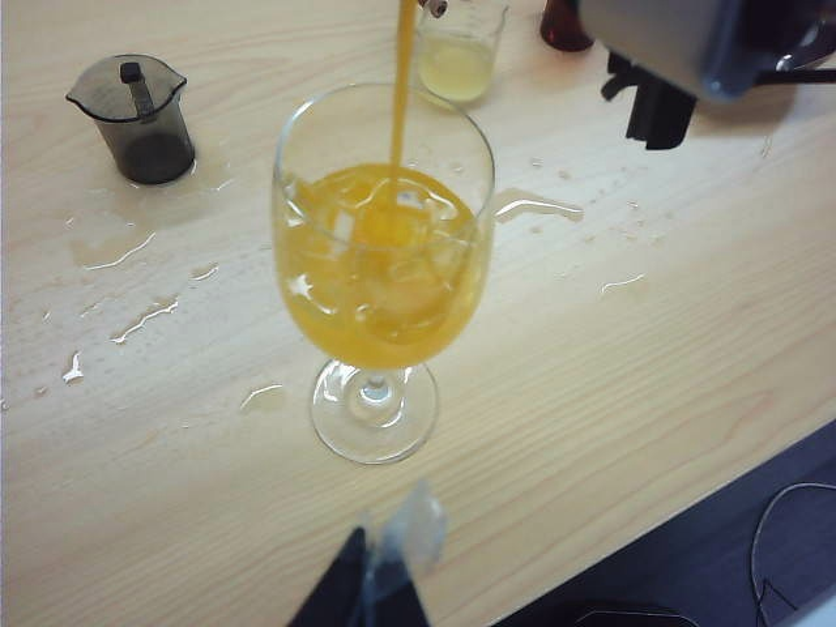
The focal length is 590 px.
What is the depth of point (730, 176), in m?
0.457
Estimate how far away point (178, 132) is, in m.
0.385
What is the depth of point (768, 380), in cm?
37.5
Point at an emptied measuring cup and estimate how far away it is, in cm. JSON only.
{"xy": [128, 92], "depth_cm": 38.6}
